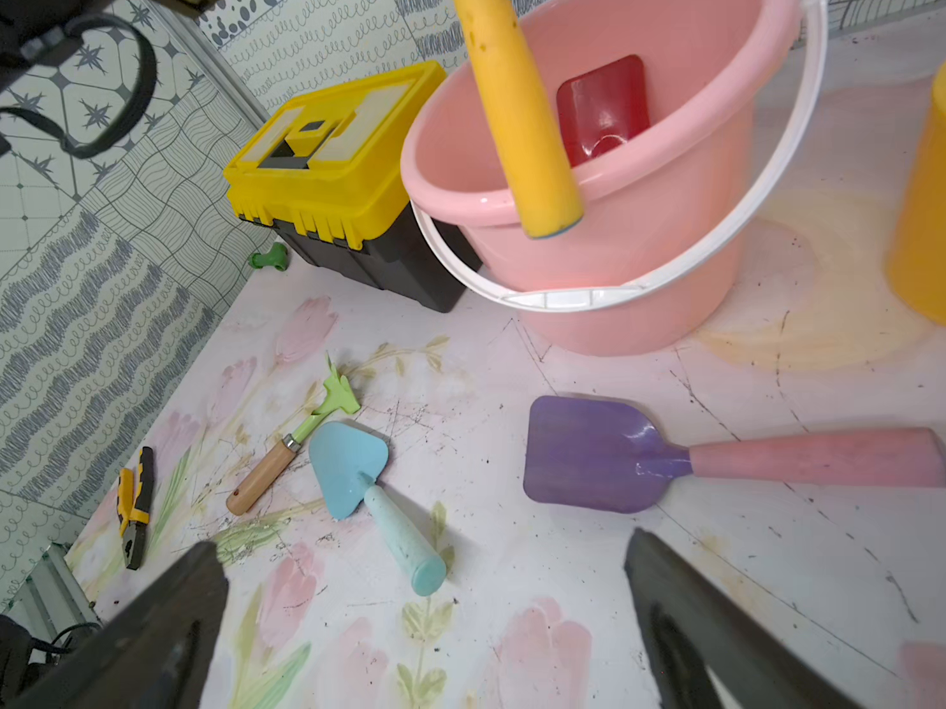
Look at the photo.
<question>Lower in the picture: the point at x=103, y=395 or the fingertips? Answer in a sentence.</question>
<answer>The fingertips are lower in the picture.</answer>
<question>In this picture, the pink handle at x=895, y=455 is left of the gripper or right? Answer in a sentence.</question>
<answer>Relative to my fingers, the pink handle at x=895, y=455 is on my right.</answer>
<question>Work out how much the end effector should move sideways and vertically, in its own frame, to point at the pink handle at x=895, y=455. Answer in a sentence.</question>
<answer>In the gripper's frame, pointing the fingers straight at the pink handle at x=895, y=455 calls for a shift of 22.1 cm right and 5.5 cm down.</answer>
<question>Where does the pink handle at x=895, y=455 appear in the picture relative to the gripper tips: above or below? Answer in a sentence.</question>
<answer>The pink handle at x=895, y=455 appears above the gripper tips in the picture.</answer>
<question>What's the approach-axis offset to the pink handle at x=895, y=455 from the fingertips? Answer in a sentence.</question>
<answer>In the pointing direction, the distance still to close between the jaws and the pink handle at x=895, y=455 is 9.1 cm.</answer>
